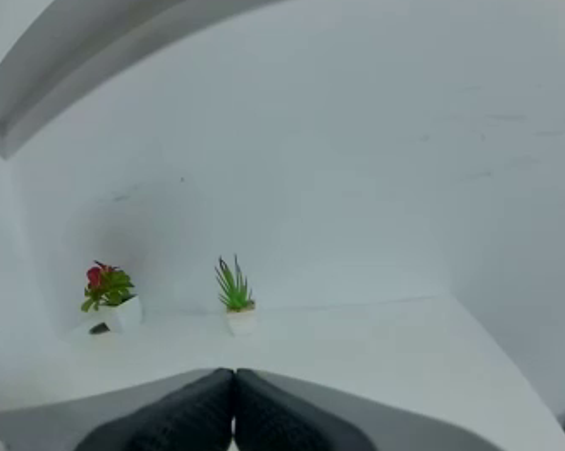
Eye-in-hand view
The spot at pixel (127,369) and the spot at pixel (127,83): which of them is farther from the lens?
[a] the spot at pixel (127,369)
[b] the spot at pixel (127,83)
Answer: [b]
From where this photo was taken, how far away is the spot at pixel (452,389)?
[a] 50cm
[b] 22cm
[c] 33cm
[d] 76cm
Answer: [b]
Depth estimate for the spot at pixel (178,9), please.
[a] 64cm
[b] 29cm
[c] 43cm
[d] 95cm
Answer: [c]
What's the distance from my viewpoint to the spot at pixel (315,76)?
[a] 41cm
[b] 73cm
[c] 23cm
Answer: [a]
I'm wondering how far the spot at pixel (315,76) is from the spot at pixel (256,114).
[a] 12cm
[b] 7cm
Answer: [a]
